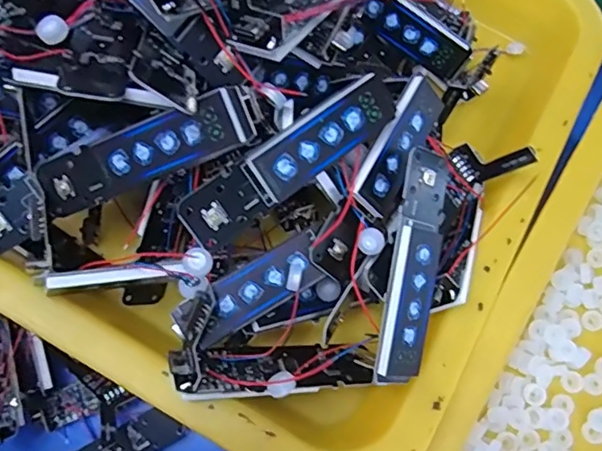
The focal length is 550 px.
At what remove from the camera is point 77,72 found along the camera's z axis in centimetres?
18.1

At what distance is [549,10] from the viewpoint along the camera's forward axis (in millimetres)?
264

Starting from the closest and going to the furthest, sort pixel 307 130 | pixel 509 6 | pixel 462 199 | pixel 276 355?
pixel 307 130 < pixel 276 355 < pixel 462 199 < pixel 509 6

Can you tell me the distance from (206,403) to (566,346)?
0.14 meters

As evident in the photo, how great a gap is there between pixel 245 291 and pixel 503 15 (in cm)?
19.7

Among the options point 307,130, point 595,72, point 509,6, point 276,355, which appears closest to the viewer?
point 307,130

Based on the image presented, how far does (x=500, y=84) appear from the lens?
277 millimetres

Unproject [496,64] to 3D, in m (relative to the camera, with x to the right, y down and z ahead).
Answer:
(0.101, -0.083, 0.279)

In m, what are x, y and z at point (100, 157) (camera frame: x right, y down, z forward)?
(-0.063, -0.021, 0.177)

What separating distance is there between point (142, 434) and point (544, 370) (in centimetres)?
18.2

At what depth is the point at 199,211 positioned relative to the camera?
169 mm

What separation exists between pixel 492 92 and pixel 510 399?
0.15 metres

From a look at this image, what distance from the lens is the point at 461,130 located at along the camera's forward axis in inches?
10.53

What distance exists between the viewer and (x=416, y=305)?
18.0cm

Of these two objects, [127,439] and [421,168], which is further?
[127,439]

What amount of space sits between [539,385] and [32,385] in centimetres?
22.1

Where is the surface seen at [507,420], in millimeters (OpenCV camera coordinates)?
(81, 77, 209)

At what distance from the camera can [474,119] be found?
0.27 m

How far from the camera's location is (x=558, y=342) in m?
0.21

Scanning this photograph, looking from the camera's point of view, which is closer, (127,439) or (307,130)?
(307,130)

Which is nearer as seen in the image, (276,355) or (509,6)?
(276,355)

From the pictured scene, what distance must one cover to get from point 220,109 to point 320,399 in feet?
0.36

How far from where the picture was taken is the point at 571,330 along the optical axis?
22.0 centimetres
